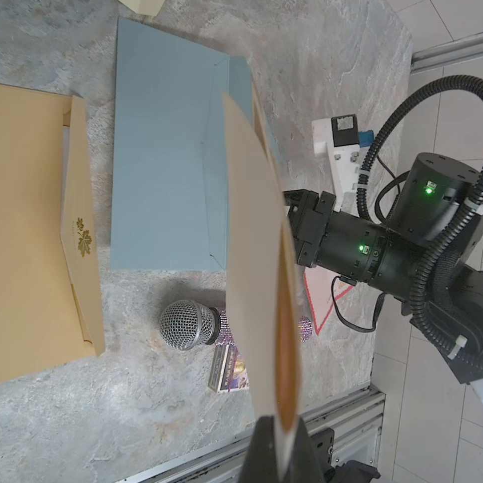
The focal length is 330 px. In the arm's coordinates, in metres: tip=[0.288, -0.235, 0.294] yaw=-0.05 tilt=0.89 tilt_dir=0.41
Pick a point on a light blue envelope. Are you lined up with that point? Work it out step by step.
Light blue envelope: pixel (166, 147)
Where the gripper would land if lowered straight down: (39, 277)
Error right in the picture ≈ 0.116 m
Error up in the picture ≈ 0.111 m
Picture right, in the arm's axes = (cos(yaw), sin(yaw)) = (cos(-0.05), sin(-0.05)) = (0.999, -0.050)
Picture up, in the arm's axes = (-sin(yaw), cos(yaw)) = (0.050, 0.999)
Move = error right × picture right + error up × picture up = 0.116 × (0.999, -0.050) + 0.111 × (0.050, 0.999) = (0.121, 0.105) m
New position = tip + move = (0.288, -0.235) + (0.121, 0.105) = (0.409, -0.130) m
Distance to move = √(0.121² + 0.105²) = 0.160 m
Lined up (within 0.02 m)? 0.160 ≥ 0.02, so no
